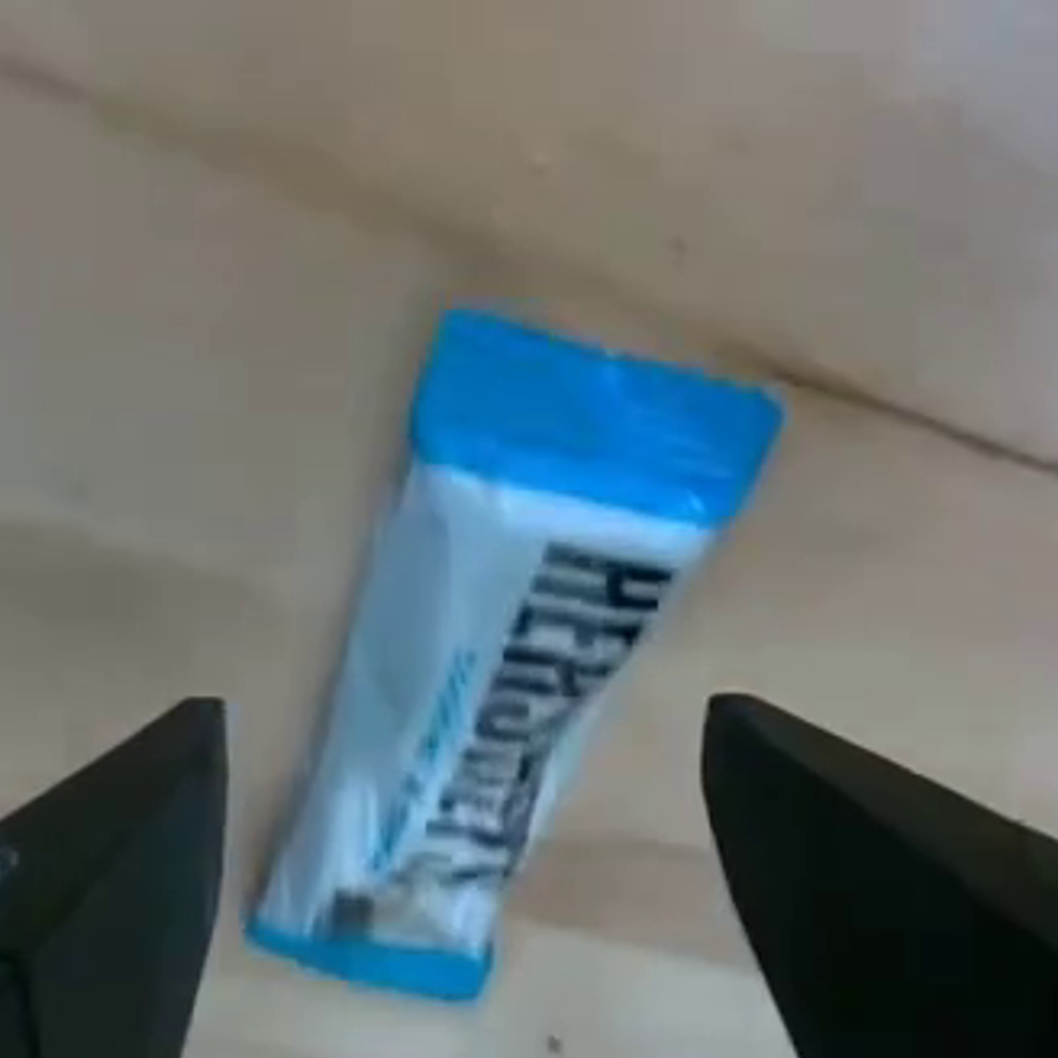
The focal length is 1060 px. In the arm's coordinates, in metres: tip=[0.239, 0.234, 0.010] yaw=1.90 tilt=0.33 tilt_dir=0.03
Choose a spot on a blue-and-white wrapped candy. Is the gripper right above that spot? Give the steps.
Blue-and-white wrapped candy: pixel (495, 759)
Where the gripper would land: (496, 704)
Error right in the picture ~ 0.001 m
Error up in the picture ~ -0.010 m
Picture right, in the arm's axes = (cos(yaw), sin(yaw)) = (cos(1.90), sin(1.90)) = (-0.323, 0.946)
Picture up, in the arm's axes = (-sin(yaw), cos(yaw)) = (-0.946, -0.323)
Move = error right * picture right + error up * picture up = 0.001 * (-0.323, 0.946) + (-0.010) * (-0.946, -0.323) = (0.009, 0.004) m
Target = tip + move = (0.239, 0.234) + (0.009, 0.004) = (0.248, 0.238) m
Length of the move = sqrt(0.009**2 + 0.004**2) = 0.010 m
Lined up (within 0.02 m)? 0.010 < 0.02, so yes
